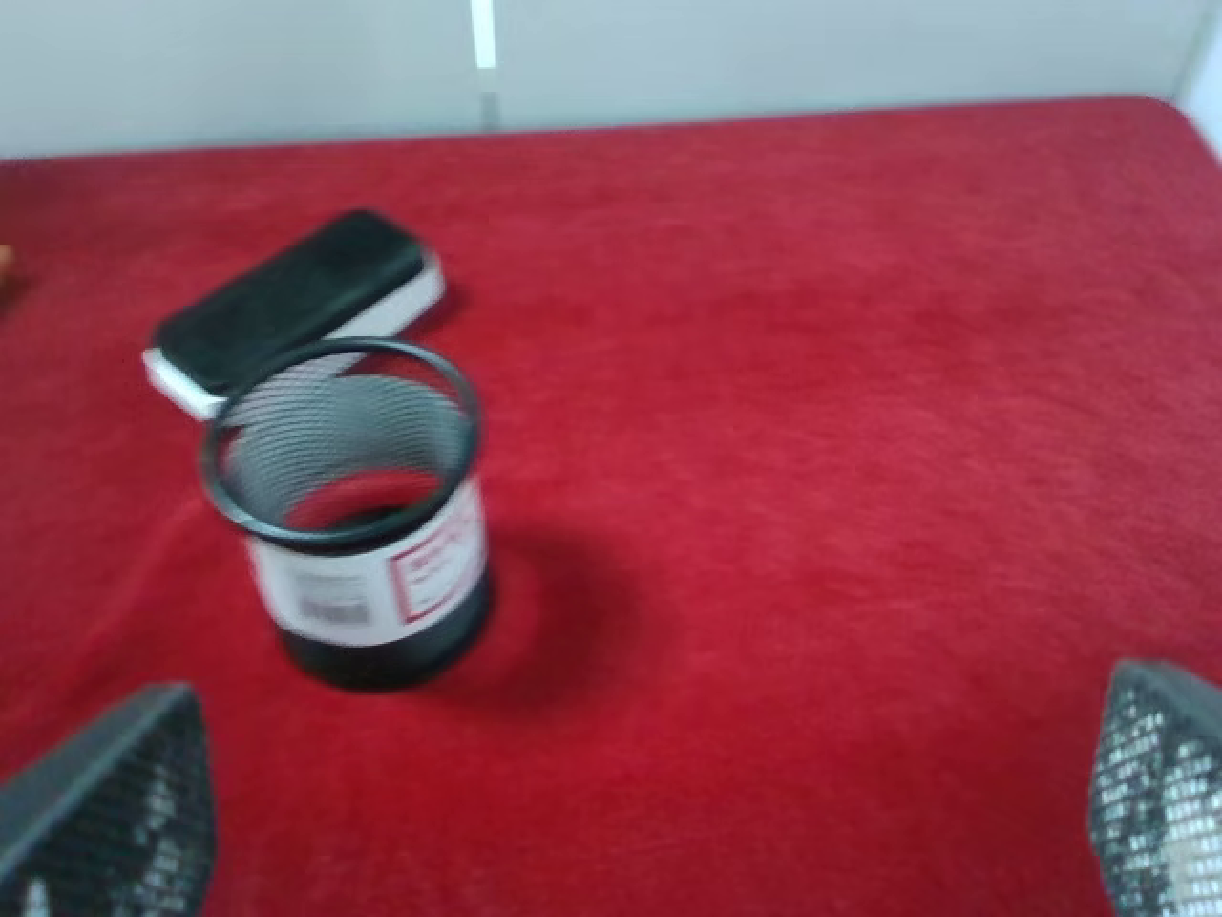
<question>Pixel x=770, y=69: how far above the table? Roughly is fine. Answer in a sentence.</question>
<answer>Its height is 2 cm.</answer>
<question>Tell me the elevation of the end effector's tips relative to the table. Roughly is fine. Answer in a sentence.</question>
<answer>The tips are 26 cm up.</answer>
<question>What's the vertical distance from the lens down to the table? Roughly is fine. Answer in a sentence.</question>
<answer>It's 37 cm up.</answer>
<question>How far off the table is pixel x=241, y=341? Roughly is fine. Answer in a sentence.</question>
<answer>Its height is 3 cm.</answer>
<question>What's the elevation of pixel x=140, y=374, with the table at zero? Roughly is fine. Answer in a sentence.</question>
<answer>Its height is 0 cm.</answer>
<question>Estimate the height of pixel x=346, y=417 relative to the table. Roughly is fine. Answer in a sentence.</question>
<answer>Its height is 6 cm.</answer>
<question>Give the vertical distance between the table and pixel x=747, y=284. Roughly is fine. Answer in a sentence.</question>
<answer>Its height is 0 cm.</answer>
